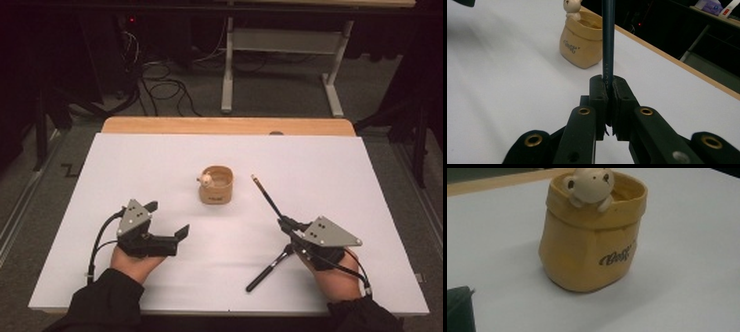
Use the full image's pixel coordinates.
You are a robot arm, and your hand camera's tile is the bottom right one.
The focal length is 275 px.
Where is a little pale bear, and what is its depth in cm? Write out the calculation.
Pixel: (588, 178)
Endpoints: (575, 169), (610, 199)
Size in pixels = √((610 − 575)² + (199 − 169)²) = 46 px
Real size ≈ 2.9 cm
Depth = focal length × real size ÷ size in pixels = 275 × 2.9 ÷ 46 = 17.3 cm
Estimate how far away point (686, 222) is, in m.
0.35
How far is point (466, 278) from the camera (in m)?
0.23
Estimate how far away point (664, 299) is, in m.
0.23
